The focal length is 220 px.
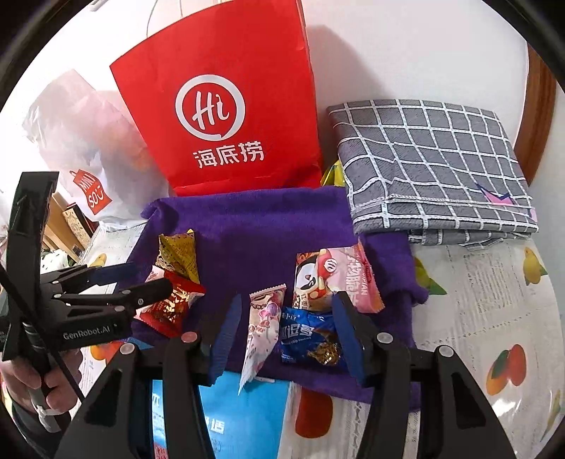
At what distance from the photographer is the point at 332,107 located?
290 mm

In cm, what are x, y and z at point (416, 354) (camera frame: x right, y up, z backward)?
(5.1, -4.6, -6.7)

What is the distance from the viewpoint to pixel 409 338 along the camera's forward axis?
0.459ft

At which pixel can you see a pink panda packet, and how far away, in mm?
(328, 279), 171 mm

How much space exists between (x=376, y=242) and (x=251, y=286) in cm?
13.9

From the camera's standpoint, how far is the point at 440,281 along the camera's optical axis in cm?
19.2

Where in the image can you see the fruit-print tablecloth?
(487, 290)

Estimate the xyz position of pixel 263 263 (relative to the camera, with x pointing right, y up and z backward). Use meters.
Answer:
(-0.027, -0.026, -0.244)

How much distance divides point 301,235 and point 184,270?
0.142 meters

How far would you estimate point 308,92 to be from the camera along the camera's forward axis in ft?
0.593

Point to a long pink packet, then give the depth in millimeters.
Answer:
[263,318], 157 millimeters

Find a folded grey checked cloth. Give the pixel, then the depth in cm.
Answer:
(431, 162), 22.4 cm

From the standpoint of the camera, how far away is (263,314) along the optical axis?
0.530 ft

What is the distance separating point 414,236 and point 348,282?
11.1 cm

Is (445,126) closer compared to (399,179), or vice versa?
(399,179)

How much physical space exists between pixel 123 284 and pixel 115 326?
0.161 m

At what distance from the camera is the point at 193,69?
6.11 inches

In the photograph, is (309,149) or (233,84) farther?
(309,149)

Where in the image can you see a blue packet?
[307,335]

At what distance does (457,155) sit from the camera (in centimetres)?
23.1

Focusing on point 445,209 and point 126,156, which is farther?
point 126,156

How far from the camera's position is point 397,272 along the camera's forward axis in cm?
17.2
